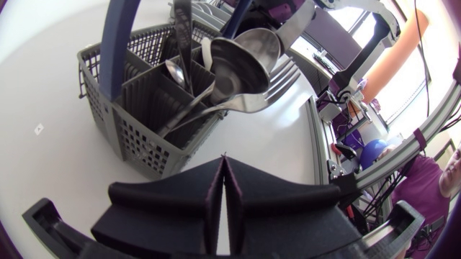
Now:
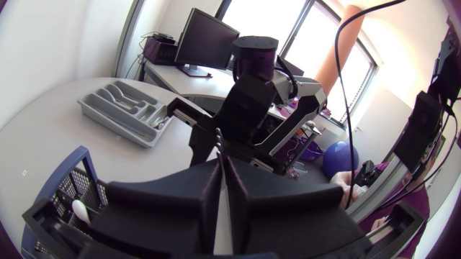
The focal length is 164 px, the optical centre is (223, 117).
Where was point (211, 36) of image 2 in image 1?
out of view
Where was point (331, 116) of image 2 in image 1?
[380, 112]
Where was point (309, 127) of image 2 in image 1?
[362, 109]
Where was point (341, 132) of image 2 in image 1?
[384, 133]
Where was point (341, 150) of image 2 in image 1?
[381, 148]
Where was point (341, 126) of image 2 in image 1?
[385, 127]
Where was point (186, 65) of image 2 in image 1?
hidden
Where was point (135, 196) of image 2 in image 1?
on the gripper
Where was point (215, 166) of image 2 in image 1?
on the gripper
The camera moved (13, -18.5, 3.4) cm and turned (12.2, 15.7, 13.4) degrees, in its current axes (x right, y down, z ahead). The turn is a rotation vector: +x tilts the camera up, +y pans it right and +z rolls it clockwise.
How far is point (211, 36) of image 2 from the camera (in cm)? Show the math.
Match in image 1: out of view, so can't triangulate
Estimated depth ~ 127.8 cm
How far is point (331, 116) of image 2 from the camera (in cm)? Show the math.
Match in image 1: (380, 112)
Lens distortion: too large to triangulate
Estimated depth ~ 290.6 cm
